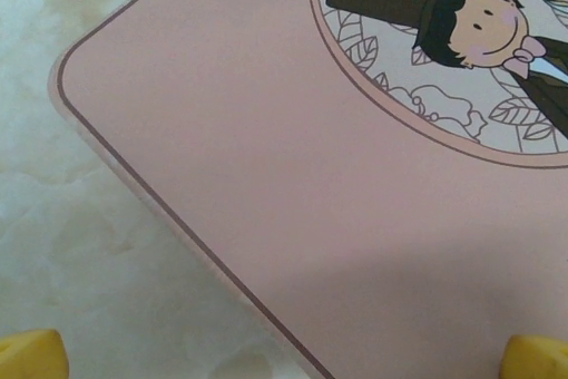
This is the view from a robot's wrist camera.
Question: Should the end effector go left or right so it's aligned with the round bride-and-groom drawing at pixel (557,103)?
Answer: Right for the round bride-and-groom drawing at pixel (557,103).

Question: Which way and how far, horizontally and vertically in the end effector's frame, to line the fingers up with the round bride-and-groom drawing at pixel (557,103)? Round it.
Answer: It's 7 cm right and 4 cm up.

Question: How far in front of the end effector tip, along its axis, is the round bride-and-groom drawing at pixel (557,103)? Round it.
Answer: Still 5 cm.

